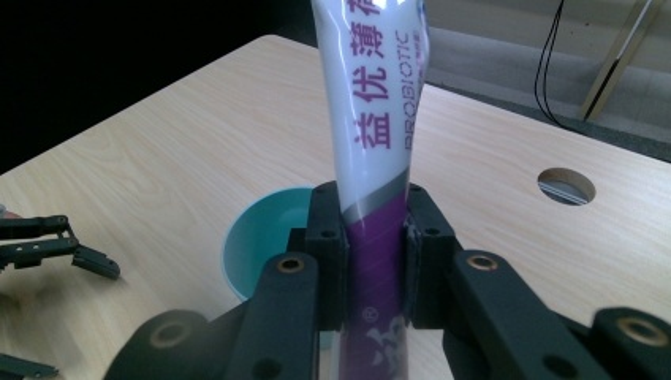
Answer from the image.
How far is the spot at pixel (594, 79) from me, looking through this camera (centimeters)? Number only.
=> 124.5
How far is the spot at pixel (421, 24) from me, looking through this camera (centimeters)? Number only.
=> 7.9
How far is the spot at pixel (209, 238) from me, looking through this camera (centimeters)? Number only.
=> 33.9
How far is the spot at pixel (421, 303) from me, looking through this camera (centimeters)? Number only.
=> 8.0
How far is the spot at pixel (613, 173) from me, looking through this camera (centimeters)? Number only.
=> 33.8
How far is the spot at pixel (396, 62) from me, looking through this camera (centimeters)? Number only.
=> 7.7
